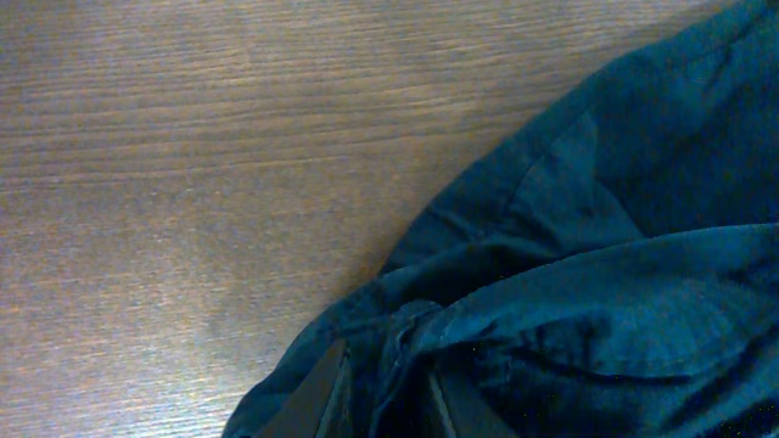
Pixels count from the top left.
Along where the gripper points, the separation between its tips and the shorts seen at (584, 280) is 7 cm.
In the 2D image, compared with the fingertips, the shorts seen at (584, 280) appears higher.
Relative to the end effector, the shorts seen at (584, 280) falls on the right.
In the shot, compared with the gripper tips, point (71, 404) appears lower.
